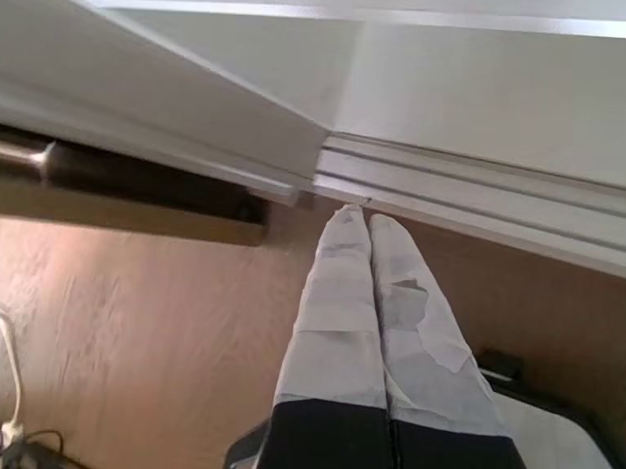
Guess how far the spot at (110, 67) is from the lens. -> 53.6 centimeters
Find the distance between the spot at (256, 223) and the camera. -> 104.1 centimeters
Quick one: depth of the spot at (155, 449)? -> 124.9 centimeters
